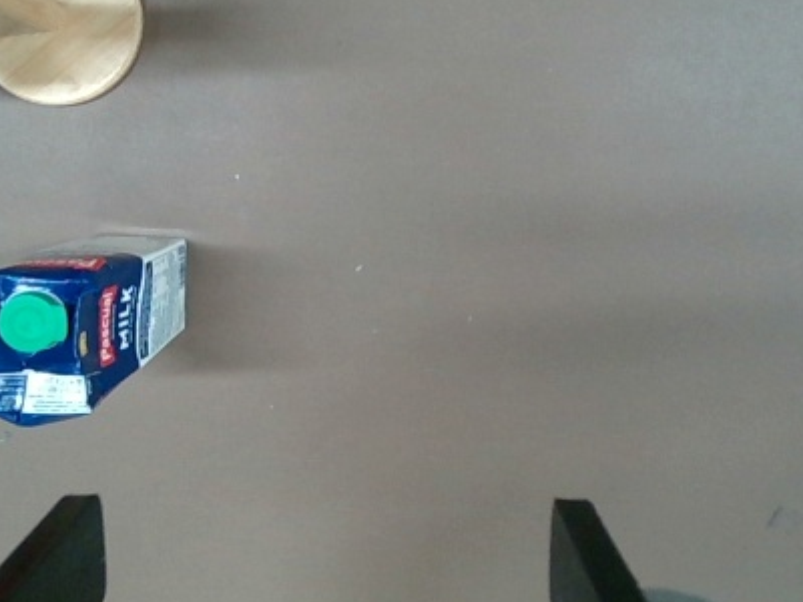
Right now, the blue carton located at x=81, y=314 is 28 centimeters from the gripper tips.
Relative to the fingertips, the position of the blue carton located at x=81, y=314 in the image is higher.
